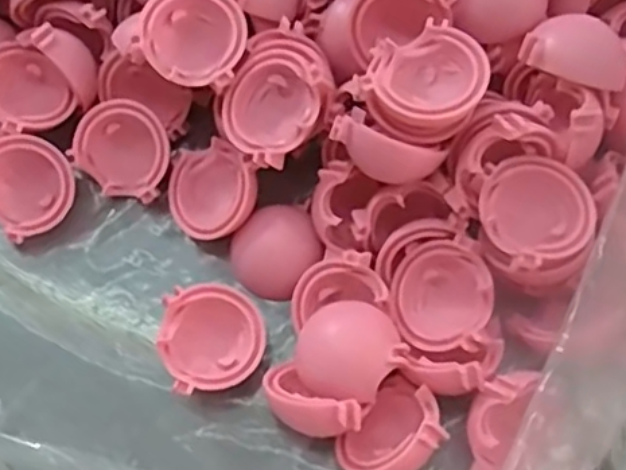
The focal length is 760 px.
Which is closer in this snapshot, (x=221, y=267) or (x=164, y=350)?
(x=164, y=350)

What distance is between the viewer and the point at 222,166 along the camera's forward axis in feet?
0.76

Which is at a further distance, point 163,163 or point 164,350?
point 163,163

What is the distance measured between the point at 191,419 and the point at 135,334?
1.22 inches

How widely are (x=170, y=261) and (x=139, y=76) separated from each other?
0.06m

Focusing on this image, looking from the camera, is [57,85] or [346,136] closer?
[346,136]

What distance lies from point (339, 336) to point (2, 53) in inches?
5.36

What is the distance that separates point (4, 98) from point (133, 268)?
0.225 ft

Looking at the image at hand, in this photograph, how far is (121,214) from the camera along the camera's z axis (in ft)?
0.78

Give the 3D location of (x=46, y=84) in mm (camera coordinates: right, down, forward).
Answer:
(-86, -49, 243)

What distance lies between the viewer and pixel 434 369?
195 millimetres

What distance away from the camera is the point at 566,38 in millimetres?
212

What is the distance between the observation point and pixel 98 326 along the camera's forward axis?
0.734 feet

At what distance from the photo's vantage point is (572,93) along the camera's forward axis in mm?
206

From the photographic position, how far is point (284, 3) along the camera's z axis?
23.2 cm

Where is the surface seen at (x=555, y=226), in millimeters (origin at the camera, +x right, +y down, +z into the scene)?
(64, -2, 199)

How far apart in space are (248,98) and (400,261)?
0.06 meters

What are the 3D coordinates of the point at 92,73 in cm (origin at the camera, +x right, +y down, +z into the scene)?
(-6.9, -5.1, 23.6)

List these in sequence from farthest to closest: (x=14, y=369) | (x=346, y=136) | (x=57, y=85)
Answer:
(x=57, y=85), (x=14, y=369), (x=346, y=136)

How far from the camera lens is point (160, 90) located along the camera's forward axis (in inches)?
9.49

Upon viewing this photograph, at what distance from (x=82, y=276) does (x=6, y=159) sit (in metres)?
0.04

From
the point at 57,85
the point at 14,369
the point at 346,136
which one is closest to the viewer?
the point at 346,136

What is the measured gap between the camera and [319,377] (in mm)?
202
